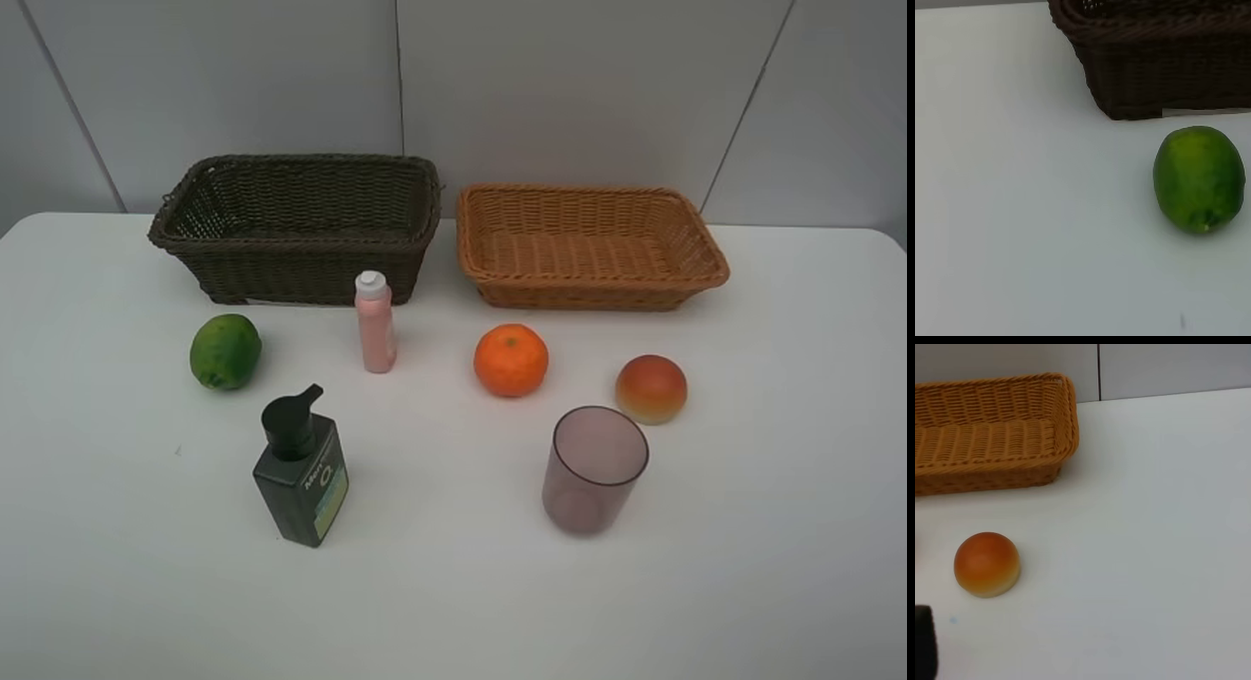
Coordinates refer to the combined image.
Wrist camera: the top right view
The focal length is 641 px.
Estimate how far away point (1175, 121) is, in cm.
52.7
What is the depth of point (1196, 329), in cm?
40.5
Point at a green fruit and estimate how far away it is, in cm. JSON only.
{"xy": [1199, 180], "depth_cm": 41.9}
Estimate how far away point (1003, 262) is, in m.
0.442
